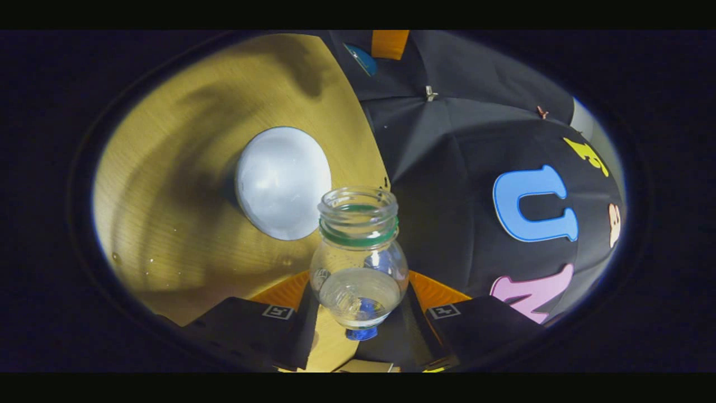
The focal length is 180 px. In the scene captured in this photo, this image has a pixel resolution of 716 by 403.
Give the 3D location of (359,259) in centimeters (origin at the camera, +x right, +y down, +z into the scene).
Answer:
(0.3, 2.3, 9.3)

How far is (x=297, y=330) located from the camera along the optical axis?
6.7 cm

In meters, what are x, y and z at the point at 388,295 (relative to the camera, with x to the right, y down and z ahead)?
(0.020, 0.051, 0.099)

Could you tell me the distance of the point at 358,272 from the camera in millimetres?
95

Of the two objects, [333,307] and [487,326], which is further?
[333,307]

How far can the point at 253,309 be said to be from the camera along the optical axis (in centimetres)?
7.2

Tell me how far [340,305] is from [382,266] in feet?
0.123

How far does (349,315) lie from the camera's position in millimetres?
101

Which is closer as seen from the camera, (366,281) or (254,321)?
(254,321)

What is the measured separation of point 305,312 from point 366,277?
4.0 centimetres

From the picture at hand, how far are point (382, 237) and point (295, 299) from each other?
0.065m

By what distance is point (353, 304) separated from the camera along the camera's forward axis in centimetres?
9.8

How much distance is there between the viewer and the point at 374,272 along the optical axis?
95 mm

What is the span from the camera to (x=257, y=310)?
0.235ft

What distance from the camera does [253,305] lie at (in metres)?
0.075

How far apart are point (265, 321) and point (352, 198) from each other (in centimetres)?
8.5

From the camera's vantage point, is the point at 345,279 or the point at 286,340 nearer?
the point at 286,340
